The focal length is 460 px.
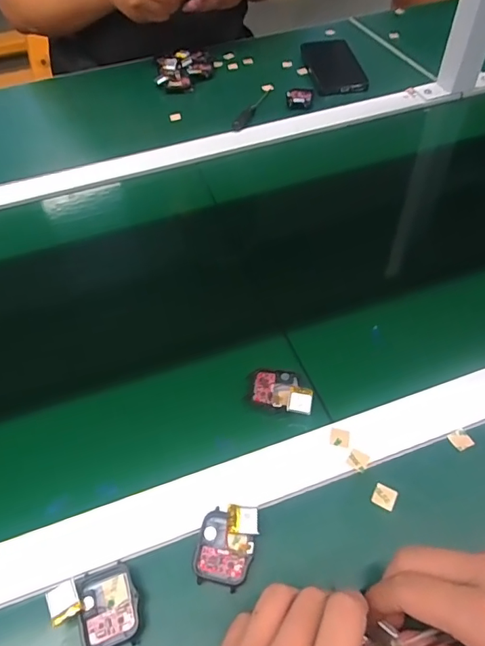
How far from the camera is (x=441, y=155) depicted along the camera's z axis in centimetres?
79.5

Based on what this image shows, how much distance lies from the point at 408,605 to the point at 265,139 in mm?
588

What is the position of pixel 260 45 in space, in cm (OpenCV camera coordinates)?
(3.3, -50.7, 84.4)

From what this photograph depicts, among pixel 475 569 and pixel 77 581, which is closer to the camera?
pixel 475 569

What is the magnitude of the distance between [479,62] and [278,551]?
0.705 meters

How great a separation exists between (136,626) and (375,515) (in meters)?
0.175

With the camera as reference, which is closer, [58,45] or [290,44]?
[290,44]

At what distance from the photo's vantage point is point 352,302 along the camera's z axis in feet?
3.541

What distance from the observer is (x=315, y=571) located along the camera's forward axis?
1.030 feet

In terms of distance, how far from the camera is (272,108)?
67.6 cm

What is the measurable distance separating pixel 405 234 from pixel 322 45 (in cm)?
37.9

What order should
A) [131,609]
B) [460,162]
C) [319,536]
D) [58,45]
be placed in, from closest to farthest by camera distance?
[131,609], [319,536], [58,45], [460,162]

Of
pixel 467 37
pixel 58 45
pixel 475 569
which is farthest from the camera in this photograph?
pixel 58 45

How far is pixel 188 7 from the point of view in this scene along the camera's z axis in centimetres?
75.4

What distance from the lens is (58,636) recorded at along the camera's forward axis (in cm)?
29.3

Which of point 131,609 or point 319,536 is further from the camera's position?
point 319,536

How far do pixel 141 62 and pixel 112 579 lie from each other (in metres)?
0.776

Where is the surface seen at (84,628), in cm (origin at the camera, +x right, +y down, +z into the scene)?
(-9.9, 19.1, 29.0)

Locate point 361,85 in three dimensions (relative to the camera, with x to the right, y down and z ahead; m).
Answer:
(0.182, -0.363, 0.709)

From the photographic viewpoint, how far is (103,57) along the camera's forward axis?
89.0 centimetres

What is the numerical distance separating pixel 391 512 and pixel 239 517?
0.110m

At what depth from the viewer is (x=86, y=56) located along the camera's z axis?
891 mm

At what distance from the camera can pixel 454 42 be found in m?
0.661
